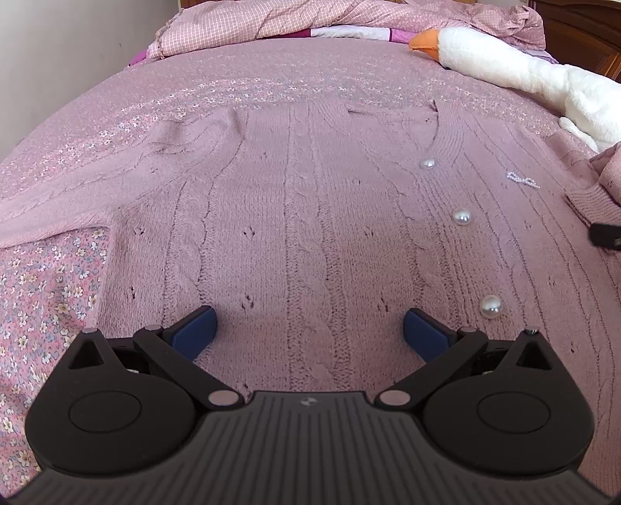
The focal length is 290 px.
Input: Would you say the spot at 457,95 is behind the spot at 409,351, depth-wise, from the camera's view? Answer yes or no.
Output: Yes.
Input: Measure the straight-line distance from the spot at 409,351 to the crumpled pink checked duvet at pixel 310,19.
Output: 1060 mm.
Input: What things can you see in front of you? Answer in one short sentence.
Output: I can see a pink knitted cardigan, a floral bed cover, a folded pink checked cloth and a white plush toy with an orange beak.
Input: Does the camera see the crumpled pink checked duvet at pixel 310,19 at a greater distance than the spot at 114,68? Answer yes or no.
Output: No.
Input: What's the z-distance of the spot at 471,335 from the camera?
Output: 83 mm.
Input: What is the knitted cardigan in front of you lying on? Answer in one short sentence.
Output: The cardigan is lying on a bed with a floral cover.
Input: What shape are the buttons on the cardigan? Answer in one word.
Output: Round
